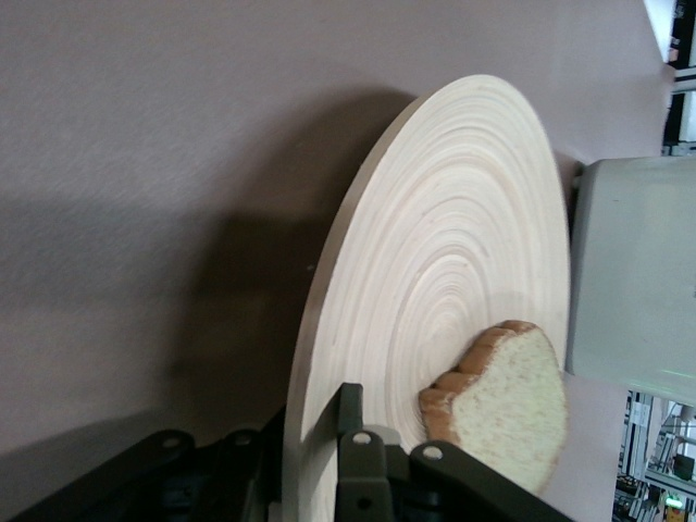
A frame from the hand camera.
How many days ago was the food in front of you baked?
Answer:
I can't tell from the photo when it was baked.
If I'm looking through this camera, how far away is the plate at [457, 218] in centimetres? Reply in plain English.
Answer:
22.4 cm.
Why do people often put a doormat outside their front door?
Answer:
So that people can wipe dirt and water off their shoes before coming inside.
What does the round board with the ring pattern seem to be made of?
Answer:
Pale wood
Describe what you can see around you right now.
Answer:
My black gripper fingers are at the bottom edge, beside a round, ringed board with a slice of bread on it. The board rests on a plain greyish surface, and a pale, rounded-corner object sits on the right. Some shelving or equipment is visible in the background at the far right.
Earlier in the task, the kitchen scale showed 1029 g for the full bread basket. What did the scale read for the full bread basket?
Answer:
1029 g
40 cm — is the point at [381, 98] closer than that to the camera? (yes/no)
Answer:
yes
